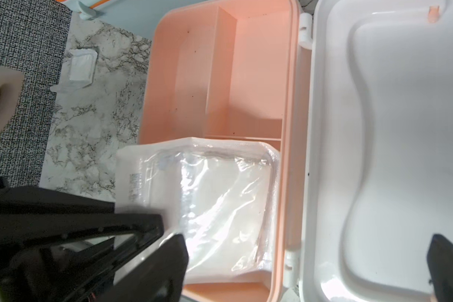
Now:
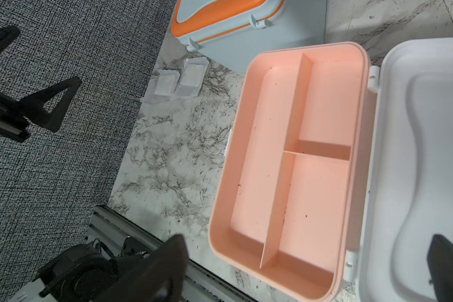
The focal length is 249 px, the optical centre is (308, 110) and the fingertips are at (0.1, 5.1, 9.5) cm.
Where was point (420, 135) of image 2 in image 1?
[367, 97]
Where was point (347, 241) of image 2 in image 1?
[285, 239]
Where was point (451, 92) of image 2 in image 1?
[400, 38]
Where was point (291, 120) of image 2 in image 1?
[211, 94]
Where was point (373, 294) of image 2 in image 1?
[321, 292]
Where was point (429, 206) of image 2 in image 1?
[381, 183]
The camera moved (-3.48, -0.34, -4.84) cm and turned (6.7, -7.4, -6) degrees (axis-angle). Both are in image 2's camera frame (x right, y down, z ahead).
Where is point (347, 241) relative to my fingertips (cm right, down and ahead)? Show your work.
Same point in image 1: (285, 239)
Lens distortion: small
Without the rotation = (285, 239) rotated by (-6.7, 7.4, 6) degrees = (301, 276)
Parallax in x = 301 − 347 = -46 px
Pixels from centre = 301 − 308 = -7 px
Depth = (focal length × move right − pixels from centre × move ahead) / parallax = (249 × (-3.48) − (-7) × (-4.84)) / (-46) = (-866.52 − 33.88) / (-46) = -900.4 / (-46) = 19.6 cm
Right of the camera ≈ 3.1 cm
Down from the camera ≈ 9.6 cm
From the fingertips = (right, down, depth) − fingertips = (3.1, 9.6, 19.6) − (0.1, 5.1, 9.5) = (3.0, 4.5, 10.1) cm
Would closing now pinch that exact spot? no
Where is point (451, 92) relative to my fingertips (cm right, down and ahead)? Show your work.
Same point in image 1: (400, 38)
Lens distortion: small, but non-square pixels can throw off triangulation
Depth by eye ≈ 21.7 cm
Right of the camera = (x − centre x) × depth / focal length = (451 − 308) × 21.7 / 249 = 12.5 cm
Down from the camera = (y − centre y) × depth / focal length = (92 − 110) × 21.7 / 249 = -1.6 cm
From the fingertips = (right, down, depth) − fingertips = (12.5, -1.6, 21.7) − (0.1, 5.1, 9.5) = (12.4, -6.7, 12.2) cm
Would closing now pinch that exact spot? no
